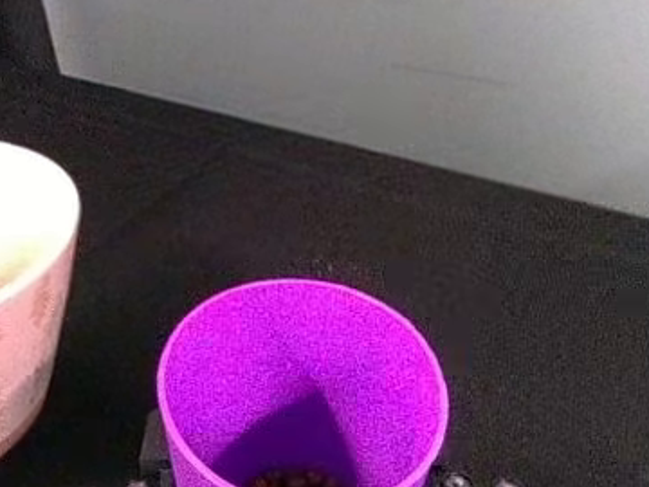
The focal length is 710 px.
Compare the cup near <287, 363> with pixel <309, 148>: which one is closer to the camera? cup near <287, 363>
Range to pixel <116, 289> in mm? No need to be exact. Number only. 320
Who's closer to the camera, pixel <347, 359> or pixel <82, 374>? pixel <347, 359>
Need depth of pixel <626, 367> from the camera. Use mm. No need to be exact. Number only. 302
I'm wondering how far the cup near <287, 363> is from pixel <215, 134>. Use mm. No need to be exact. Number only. 306
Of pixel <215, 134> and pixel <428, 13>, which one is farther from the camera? pixel <428, 13>
